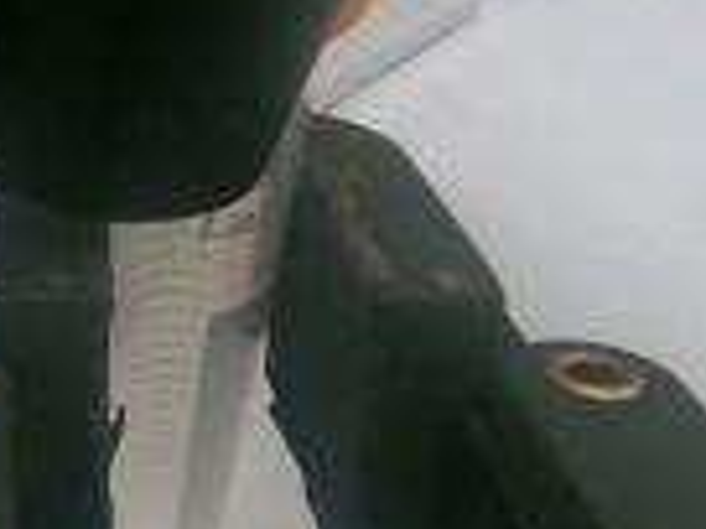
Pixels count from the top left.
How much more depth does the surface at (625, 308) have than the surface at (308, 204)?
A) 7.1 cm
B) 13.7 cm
B) 13.7 cm
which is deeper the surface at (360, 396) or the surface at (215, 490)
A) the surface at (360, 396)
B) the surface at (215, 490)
B) the surface at (215, 490)
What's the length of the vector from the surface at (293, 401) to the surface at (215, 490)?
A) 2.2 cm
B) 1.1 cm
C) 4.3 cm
A) 2.2 cm
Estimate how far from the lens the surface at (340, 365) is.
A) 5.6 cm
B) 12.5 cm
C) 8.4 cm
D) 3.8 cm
C) 8.4 cm
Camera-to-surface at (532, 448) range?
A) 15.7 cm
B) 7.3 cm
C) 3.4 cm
B) 7.3 cm
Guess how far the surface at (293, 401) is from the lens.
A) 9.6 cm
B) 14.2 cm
A) 9.6 cm
